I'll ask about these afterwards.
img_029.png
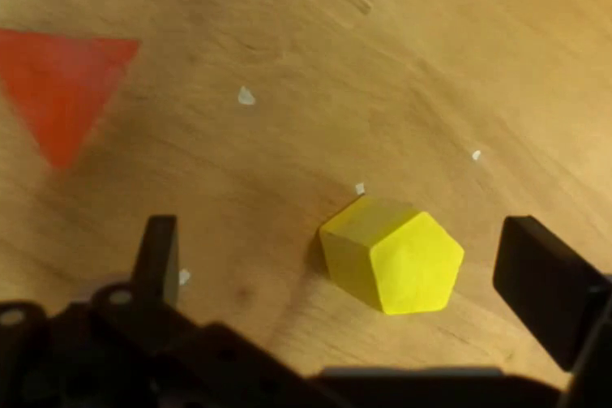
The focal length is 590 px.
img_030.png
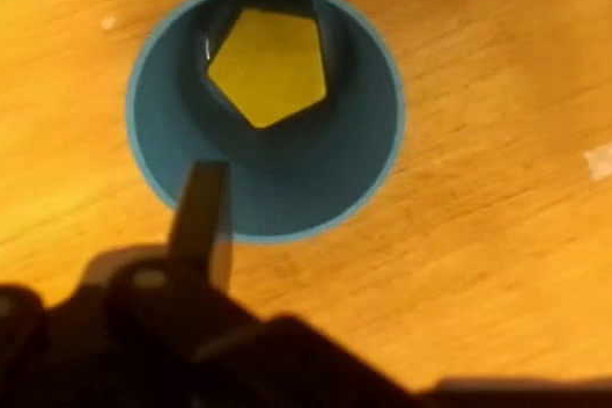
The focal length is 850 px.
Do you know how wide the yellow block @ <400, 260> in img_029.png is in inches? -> The yellow block @ <400, 260> in img_029.png: about 2.1 in.
